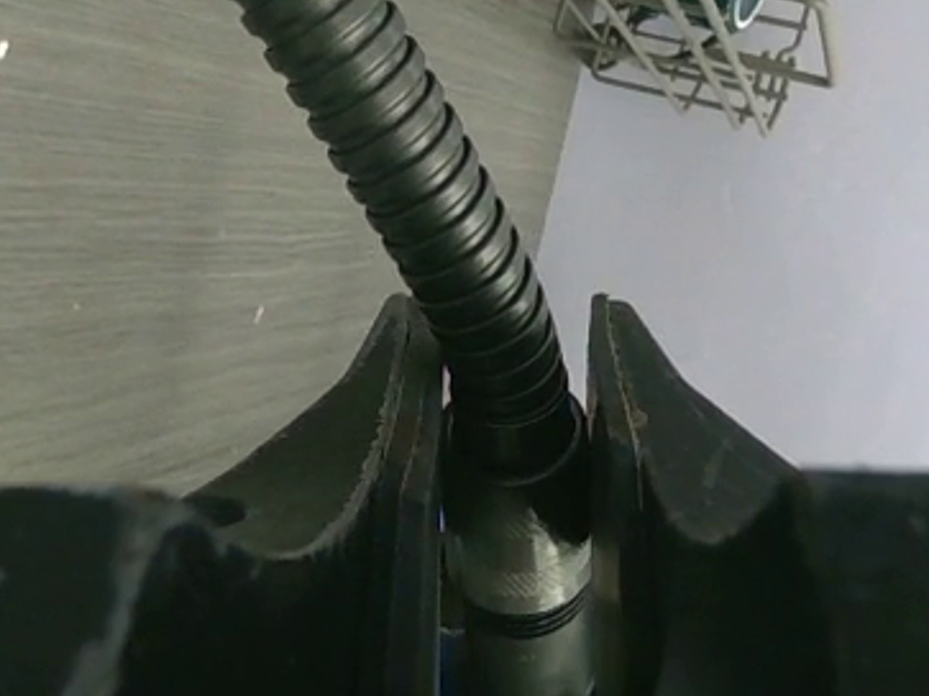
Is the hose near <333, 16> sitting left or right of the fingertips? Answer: Left
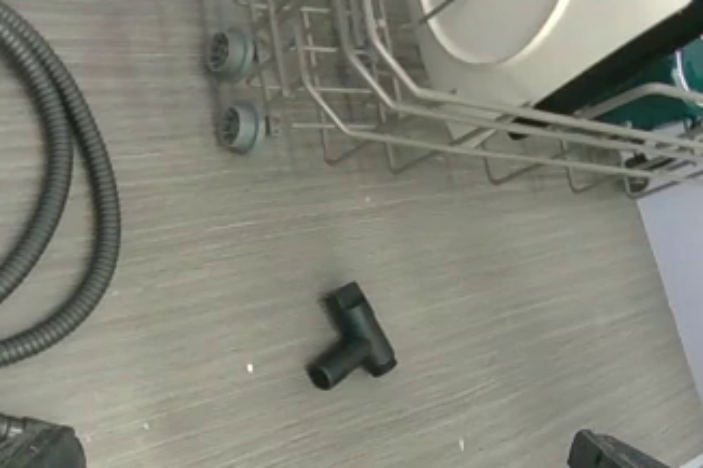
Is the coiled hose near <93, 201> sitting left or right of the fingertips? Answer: Left
